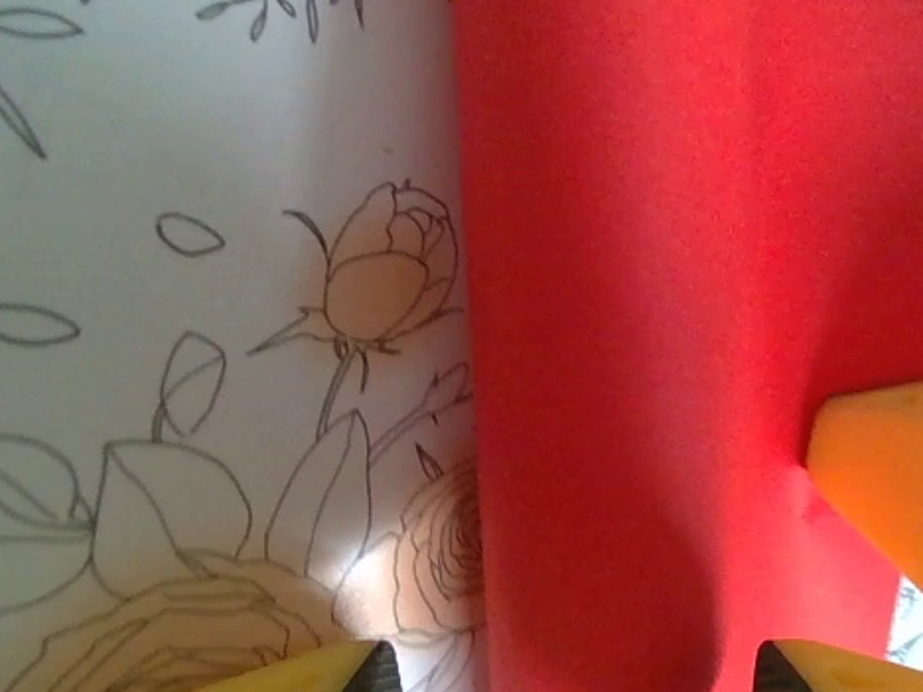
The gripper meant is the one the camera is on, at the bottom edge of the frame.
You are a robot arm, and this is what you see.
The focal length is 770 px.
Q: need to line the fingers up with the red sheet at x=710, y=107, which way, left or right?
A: right
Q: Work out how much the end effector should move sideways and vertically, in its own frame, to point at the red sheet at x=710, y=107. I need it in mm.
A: 13 right, then 64 up
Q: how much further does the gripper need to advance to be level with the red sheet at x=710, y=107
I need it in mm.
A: 13
